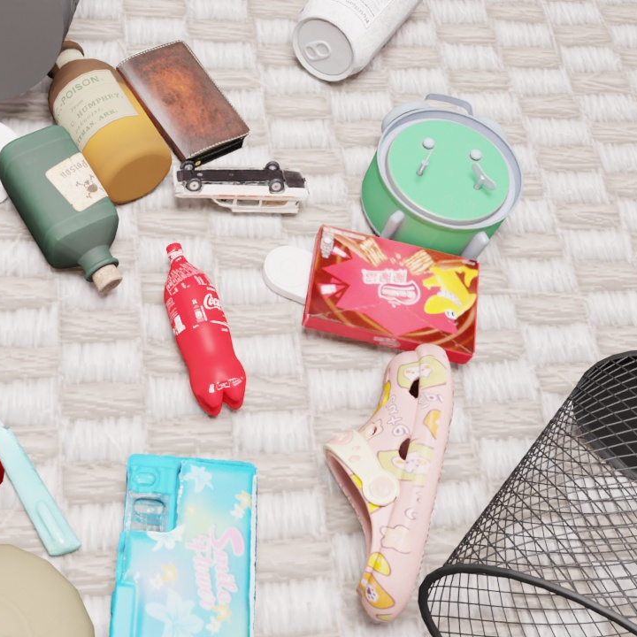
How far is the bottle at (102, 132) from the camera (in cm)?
68.4
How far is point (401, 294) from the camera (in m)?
0.633
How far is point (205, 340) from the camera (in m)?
0.598
